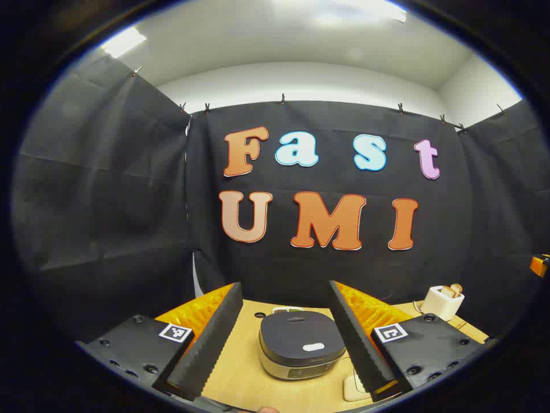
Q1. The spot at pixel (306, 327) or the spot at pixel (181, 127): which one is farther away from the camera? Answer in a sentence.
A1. The spot at pixel (181, 127) is further.

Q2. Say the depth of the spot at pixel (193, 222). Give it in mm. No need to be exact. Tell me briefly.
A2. Roughly 1048 millimeters from the viewpoint.

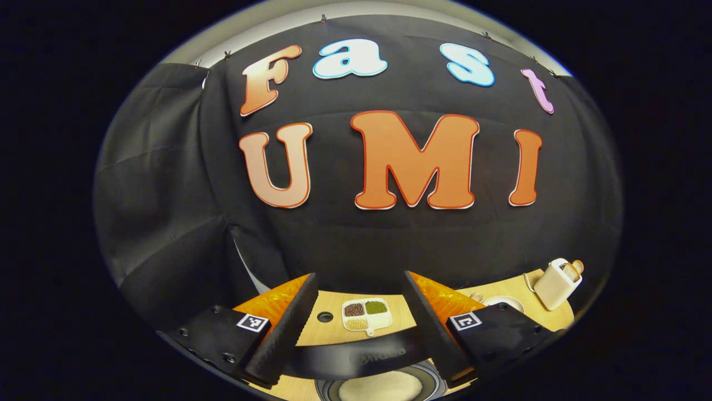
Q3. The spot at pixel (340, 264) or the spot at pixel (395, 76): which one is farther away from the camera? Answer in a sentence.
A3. The spot at pixel (340, 264) is further.

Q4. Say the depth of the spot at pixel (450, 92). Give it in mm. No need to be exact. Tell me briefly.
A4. Roughly 382 millimeters from the viewpoint.

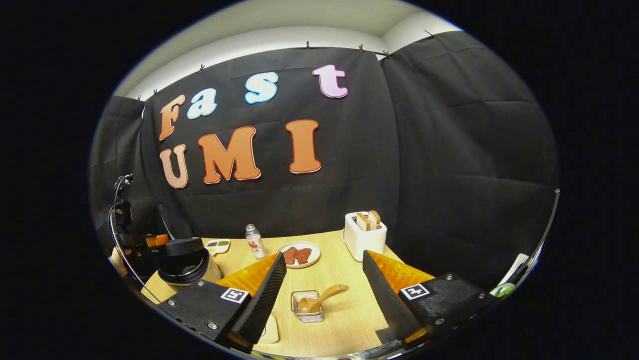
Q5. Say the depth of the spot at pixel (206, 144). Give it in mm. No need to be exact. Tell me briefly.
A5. Roughly 704 millimeters from the viewpoint.

